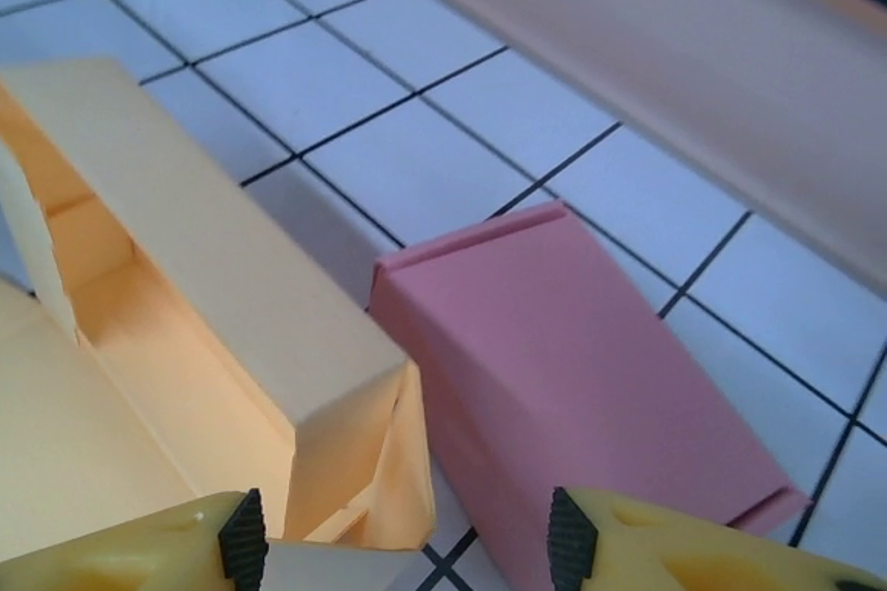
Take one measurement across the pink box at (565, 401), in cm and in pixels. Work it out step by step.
Real span: about 11.0 cm
Edges: (448, 480), (669, 332)
Span in pixels = sqrt((669 - 448)^2 + (480 - 332)^2) = 266 px
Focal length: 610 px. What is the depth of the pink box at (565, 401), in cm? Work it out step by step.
Depth = focal length * real span / span in pixels = 610 * 11.0 / 266 = 25.2 cm
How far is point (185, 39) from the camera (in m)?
0.38
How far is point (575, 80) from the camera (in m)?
0.43
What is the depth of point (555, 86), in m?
0.42
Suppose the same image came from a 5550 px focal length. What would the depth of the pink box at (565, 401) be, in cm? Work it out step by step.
Depth = focal length * real span / span in pixels = 5550 * 11.0 / 266 = 229.5 cm
